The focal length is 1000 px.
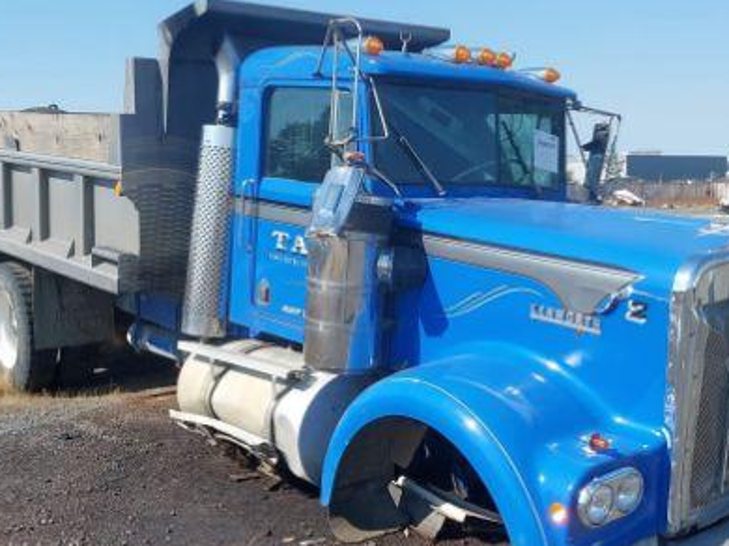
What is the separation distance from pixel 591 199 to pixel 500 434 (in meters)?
3.02

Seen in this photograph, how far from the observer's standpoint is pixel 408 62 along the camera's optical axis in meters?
5.34

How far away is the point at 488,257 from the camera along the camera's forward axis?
4.53 m

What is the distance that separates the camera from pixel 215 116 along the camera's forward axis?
21.5 ft

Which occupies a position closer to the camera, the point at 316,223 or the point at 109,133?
the point at 316,223

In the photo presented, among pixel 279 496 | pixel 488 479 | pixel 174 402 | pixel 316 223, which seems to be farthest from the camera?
pixel 174 402

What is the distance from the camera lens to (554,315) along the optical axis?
4248mm

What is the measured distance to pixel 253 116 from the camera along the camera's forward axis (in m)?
5.81

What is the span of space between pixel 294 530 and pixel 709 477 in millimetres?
2190

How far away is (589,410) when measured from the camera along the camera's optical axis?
4.02 meters

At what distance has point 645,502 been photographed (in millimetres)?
3783

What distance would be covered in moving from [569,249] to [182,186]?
3.24 metres

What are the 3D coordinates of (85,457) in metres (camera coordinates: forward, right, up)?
(6.48, -1.79, -1.18)

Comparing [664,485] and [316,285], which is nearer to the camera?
[664,485]

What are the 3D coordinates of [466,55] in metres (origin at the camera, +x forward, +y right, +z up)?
(5.63, 0.57, 1.22)

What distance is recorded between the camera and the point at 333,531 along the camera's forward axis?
4.93 m

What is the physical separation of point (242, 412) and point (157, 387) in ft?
10.5

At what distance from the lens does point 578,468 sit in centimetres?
362

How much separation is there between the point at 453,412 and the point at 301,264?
5.83ft

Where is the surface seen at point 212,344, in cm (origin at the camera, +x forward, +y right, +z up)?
(614, -93, -44)

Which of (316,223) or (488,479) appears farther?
(316,223)

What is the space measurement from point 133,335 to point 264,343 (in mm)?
1635

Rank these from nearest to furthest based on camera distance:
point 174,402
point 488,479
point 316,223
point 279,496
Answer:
point 488,479 → point 316,223 → point 279,496 → point 174,402
